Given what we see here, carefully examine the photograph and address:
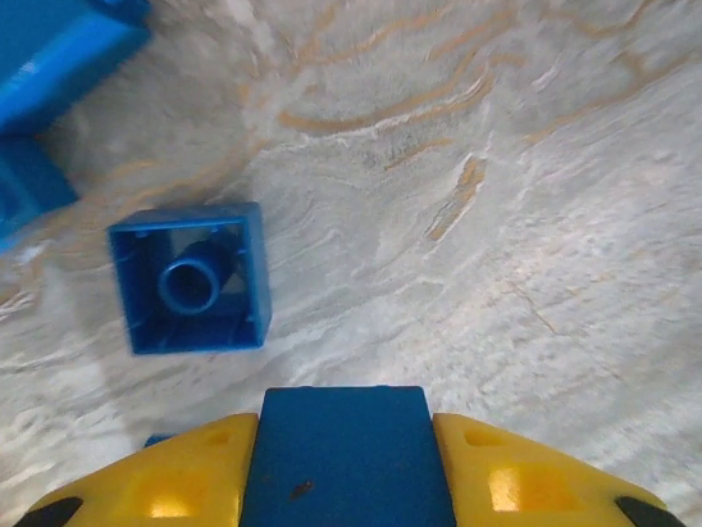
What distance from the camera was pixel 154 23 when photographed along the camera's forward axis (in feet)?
0.384

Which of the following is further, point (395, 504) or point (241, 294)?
point (241, 294)

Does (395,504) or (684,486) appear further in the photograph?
(684,486)

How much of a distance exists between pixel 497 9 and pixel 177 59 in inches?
3.05

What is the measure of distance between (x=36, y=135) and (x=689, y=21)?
163 millimetres

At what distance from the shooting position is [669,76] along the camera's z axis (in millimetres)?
124

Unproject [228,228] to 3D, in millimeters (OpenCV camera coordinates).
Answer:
(-31, -9, 128)

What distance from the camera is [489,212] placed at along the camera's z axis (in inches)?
5.24

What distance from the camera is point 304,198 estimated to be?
0.131m

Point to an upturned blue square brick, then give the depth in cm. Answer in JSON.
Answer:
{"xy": [190, 280], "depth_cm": 12.1}

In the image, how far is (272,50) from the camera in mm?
120

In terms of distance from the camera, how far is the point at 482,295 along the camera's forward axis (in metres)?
0.140

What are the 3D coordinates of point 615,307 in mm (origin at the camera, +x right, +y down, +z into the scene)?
(74, 12, 142)

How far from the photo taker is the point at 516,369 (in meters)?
0.147

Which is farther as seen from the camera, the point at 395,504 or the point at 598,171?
the point at 598,171

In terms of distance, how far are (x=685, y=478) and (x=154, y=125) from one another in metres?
0.189

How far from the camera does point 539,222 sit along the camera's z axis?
0.440ft

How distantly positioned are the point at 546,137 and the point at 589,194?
0.064ft
